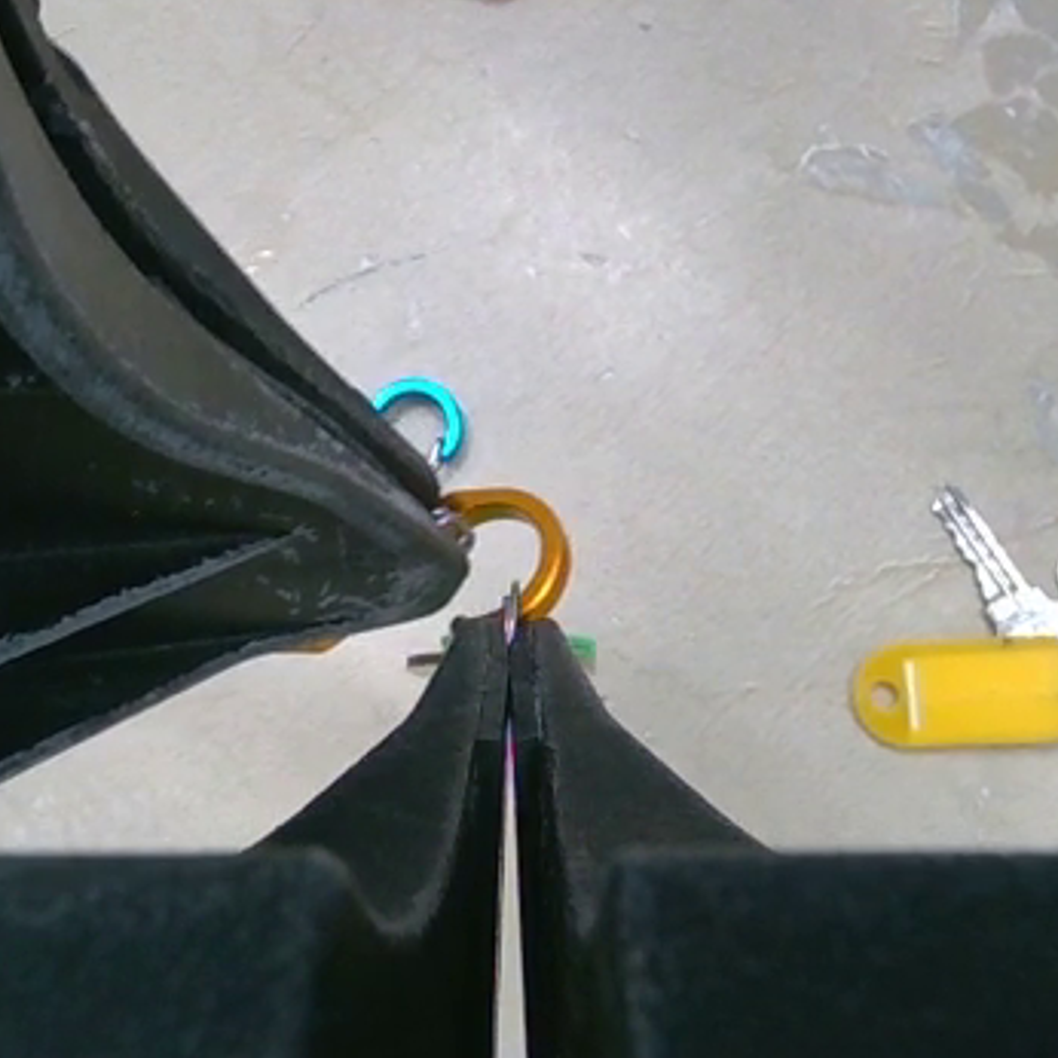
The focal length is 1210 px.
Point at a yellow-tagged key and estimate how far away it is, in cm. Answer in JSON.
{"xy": [921, 695], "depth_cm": 25.1}
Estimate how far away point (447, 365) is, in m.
0.280
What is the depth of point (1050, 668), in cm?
24.7
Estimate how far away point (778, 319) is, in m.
0.275
